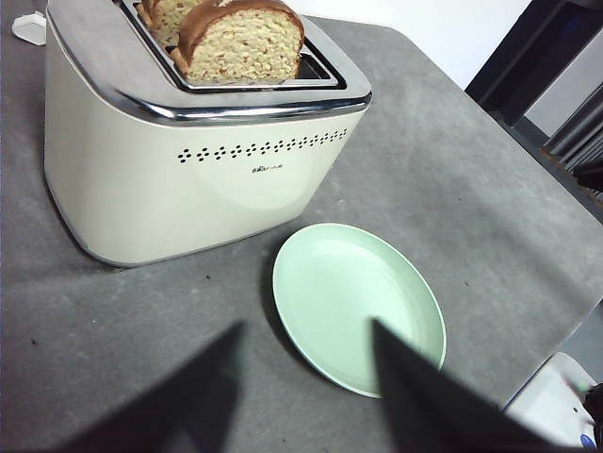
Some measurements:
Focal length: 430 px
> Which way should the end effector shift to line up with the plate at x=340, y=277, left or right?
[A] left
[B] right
[B]
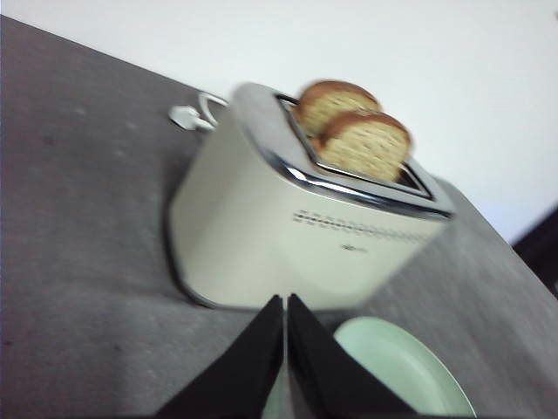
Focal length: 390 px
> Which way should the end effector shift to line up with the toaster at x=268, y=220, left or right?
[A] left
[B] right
[A]
